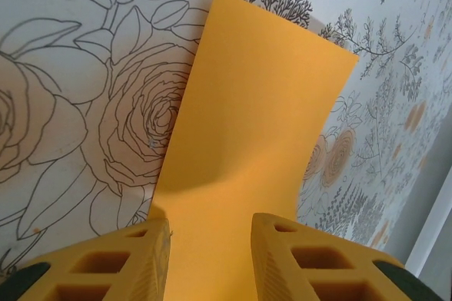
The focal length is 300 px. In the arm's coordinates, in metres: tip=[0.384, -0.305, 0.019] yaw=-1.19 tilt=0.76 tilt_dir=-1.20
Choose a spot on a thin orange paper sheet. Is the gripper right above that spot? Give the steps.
Thin orange paper sheet: at (266, 80)
Where the gripper would land: (192, 216)
Offset right in the picture ≈ 0.029 m
Offset up in the picture ≈ 0.040 m
Picture right, in the arm's axes = (cos(yaw), sin(yaw)) = (cos(-1.19), sin(-1.19)) = (0.372, -0.928)
Picture up, in the arm's axes = (-sin(yaw), cos(yaw)) = (0.928, 0.372)
Move = offset right × picture right + offset up × picture up = 0.029 × (0.372, -0.928) + 0.040 × (0.928, 0.372) = (0.048, -0.012) m
Goal = tip + move = (0.384, -0.305) + (0.048, -0.012) = (0.432, -0.317) m
Distance to move = √(0.048² + (-0.012)²) = 0.049 m
Lined up (within 0.02 m)? 0.049 ≥ 0.02, so no
